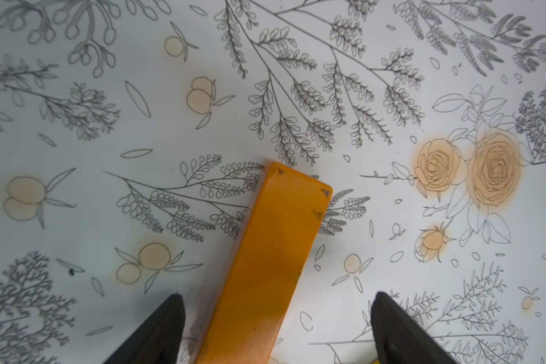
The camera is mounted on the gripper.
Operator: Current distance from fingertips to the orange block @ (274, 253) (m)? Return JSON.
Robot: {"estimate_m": 0.020}
